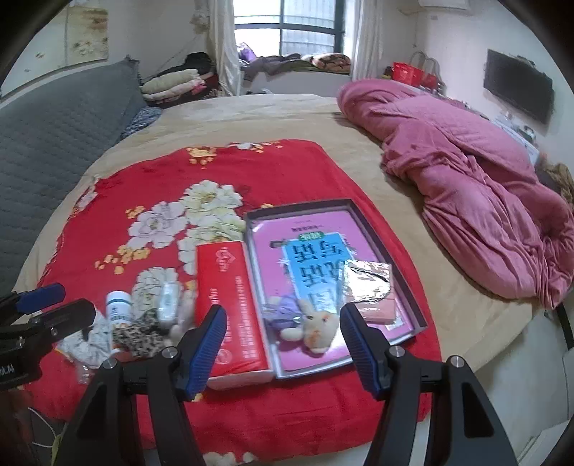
lens-to-spot at x=348, y=397 distance (cm): 22.7
depth order the spot at x=275, y=411 vs the spot at x=215, y=376 - farther: spot at x=275, y=411
the spot at x=218, y=139 z-depth (cm): 76.0
deeper object, the spot at x=112, y=350 vs the spot at x=215, y=313: spot at x=112, y=350
the spot at x=382, y=151 distance to camera (cm): 73.6
